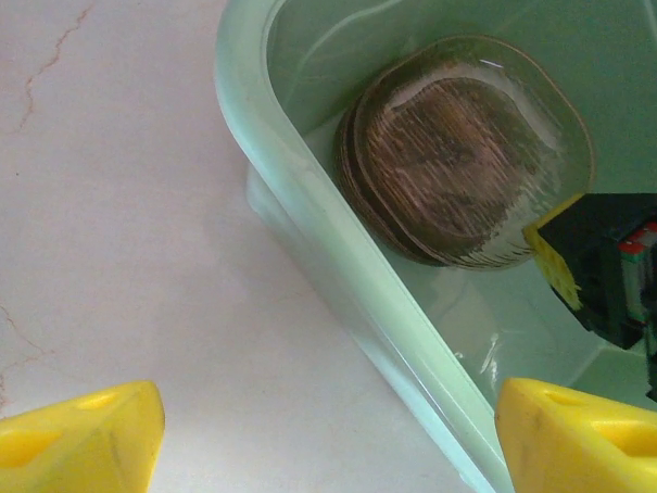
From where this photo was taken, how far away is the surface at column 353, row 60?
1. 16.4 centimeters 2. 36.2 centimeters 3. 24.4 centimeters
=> 3. 24.4 centimeters
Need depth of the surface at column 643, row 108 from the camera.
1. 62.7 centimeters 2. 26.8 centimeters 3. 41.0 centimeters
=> 2. 26.8 centimeters
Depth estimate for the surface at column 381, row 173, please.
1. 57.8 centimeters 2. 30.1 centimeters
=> 2. 30.1 centimeters
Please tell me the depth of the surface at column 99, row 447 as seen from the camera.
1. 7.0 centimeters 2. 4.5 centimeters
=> 1. 7.0 centimeters
